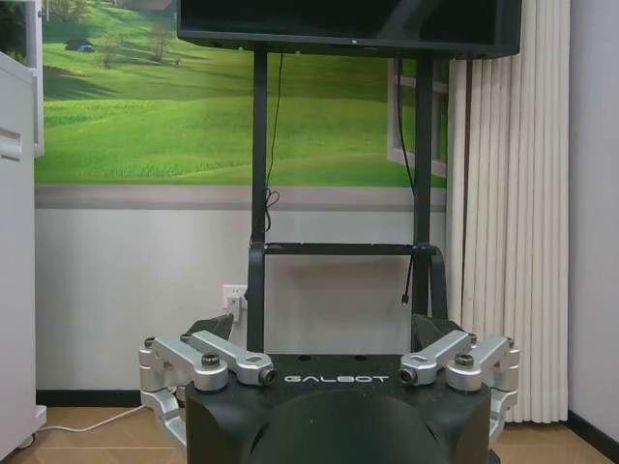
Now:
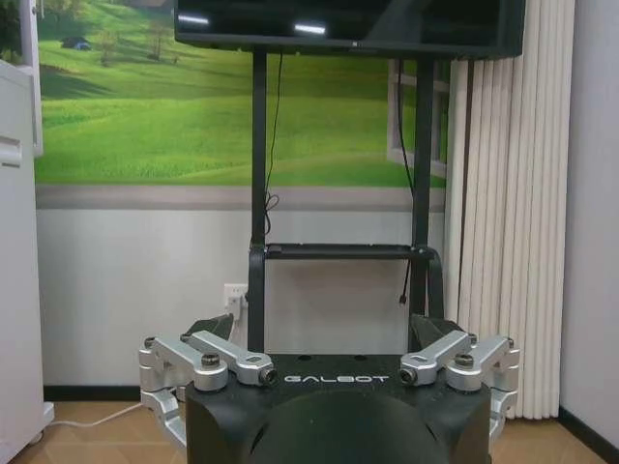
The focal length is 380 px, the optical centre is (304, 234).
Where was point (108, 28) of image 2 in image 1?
[112, 31]
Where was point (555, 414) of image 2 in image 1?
[564, 418]
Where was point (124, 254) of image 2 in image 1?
[122, 254]
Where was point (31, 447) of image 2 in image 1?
[21, 450]
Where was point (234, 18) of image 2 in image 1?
[236, 17]
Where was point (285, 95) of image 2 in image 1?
[286, 95]
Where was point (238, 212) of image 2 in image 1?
[238, 211]
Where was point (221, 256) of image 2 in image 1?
[220, 257]
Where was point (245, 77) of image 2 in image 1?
[246, 79]
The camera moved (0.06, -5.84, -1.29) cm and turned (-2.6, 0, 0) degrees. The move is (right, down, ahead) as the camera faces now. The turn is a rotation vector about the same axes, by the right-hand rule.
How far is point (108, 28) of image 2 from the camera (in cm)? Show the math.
Same point in image 1: (112, 31)
Lens distortion: small
Corrected for the turn = (112, 31) rotated by (2.6, 0, 0) degrees = (107, 8)
Disparity in y = 8 - 28 = -20 px
Pixels from centre = 8 - 234 = -226 px
Depth = (focal length * move down - pixels from centre * move ahead) / disparity = (380 * (-5.84) - (-226) * (-1.29)) / (-20) = (-2219.2 - 291.54) / (-20) = -2510.74 / (-20) = 125.5 cm
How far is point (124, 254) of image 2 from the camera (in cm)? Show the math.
Same point in image 1: (122, 254)
Lens distortion: small
Corrected for the turn = (122, 254) rotated by (2.6, 0, 0) degrees = (122, 237)
Disparity in y = 237 - 254 = -17 px
Pixels from centre = 237 - 234 = 3 px
Depth = (focal length * move down - pixels from centre * move ahead) / disparity = (380 * (-5.84) - 3 * (-1.29)) / (-17) = (-2219.2 - (-3.87)) / (-17) = -2215.33 / (-17) = 130.3 cm
